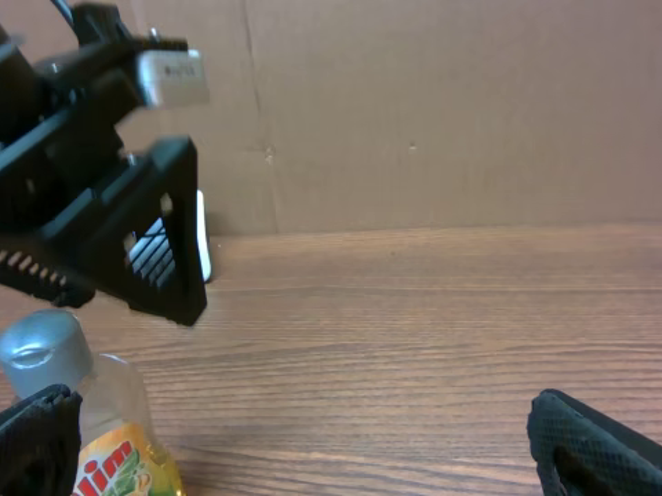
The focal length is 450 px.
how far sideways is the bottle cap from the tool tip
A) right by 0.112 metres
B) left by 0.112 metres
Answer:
B
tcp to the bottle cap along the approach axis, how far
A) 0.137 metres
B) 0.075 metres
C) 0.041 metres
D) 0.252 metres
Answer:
B
